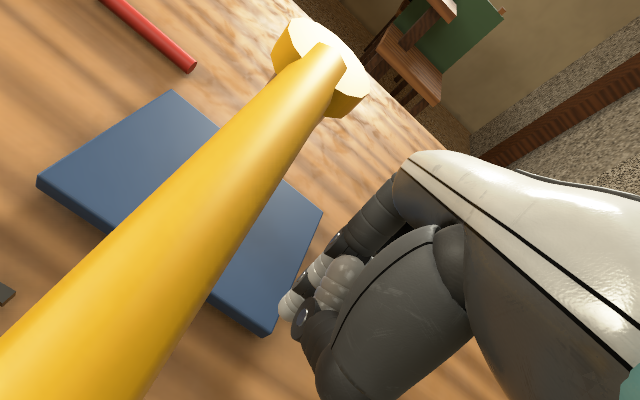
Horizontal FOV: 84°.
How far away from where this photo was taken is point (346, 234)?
0.482ft

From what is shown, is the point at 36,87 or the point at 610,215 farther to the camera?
the point at 36,87

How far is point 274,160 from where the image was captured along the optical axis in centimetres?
10.9

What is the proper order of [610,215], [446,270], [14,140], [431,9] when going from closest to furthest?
[610,215], [446,270], [14,140], [431,9]

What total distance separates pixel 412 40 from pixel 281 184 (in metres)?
1.920

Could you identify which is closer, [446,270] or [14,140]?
[446,270]

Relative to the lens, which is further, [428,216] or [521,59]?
[521,59]

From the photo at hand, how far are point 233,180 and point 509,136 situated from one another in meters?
3.380

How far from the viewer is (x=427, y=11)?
1851mm

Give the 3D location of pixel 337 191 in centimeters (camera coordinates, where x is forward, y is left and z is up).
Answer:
(39.8, -2.0, 1.0)

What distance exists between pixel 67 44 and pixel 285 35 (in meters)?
0.222

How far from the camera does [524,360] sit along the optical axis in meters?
0.059

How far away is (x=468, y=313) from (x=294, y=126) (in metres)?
0.080

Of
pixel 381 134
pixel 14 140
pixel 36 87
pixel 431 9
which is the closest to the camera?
pixel 14 140

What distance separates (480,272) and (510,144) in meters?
2.987

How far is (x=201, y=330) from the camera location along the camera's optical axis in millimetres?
232

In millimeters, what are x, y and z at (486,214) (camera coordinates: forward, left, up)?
(76, -36, -3)

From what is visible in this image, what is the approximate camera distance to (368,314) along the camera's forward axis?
0.087 meters

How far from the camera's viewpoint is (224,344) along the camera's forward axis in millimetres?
237

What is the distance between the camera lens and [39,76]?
25.3 cm

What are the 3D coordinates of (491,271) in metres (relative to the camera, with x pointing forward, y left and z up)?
(0.066, -0.032, -0.013)

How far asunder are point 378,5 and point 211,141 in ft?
11.813

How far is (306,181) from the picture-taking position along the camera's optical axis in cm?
37.4
